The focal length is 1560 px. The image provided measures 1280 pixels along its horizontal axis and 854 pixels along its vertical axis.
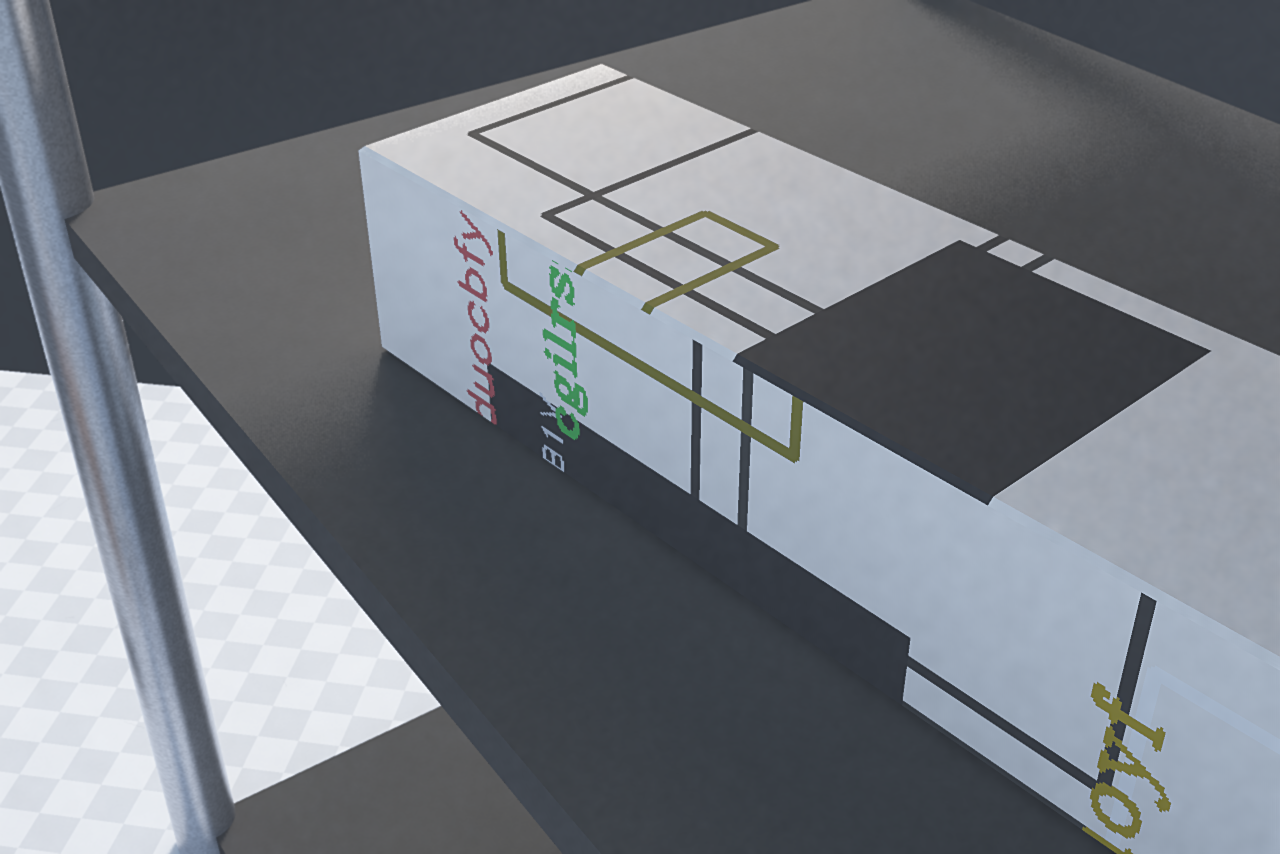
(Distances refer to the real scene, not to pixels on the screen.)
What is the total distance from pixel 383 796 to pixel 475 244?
23.3 cm

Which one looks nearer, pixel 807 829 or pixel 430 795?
pixel 807 829

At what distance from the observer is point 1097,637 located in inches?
6.42

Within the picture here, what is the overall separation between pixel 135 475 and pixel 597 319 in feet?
0.553

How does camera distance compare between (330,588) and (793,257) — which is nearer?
(793,257)

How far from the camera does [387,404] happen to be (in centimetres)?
24.9

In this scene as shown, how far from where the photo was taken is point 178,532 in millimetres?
524

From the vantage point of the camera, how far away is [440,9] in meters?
0.686

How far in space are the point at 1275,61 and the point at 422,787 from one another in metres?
0.460

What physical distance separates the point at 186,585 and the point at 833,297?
0.352 meters

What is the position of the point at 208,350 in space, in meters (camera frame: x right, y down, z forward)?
(-0.073, -0.013, 0.263)

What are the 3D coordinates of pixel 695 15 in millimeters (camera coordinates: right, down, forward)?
(24, -177, 668)

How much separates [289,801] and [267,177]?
18.2 cm

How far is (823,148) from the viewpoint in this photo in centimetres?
32.7

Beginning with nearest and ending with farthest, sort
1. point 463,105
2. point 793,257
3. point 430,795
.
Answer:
point 793,257 → point 463,105 → point 430,795

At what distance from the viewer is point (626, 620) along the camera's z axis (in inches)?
8.16

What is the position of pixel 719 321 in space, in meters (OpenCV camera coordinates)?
(0.010, -0.013, 0.198)

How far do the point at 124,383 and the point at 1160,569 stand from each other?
237 millimetres

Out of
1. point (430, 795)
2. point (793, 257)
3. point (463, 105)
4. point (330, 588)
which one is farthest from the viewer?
point (330, 588)

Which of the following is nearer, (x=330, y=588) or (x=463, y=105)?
(x=463, y=105)

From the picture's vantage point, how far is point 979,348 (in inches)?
7.56

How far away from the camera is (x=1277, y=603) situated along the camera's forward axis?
15.3cm

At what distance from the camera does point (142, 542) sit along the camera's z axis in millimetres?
349
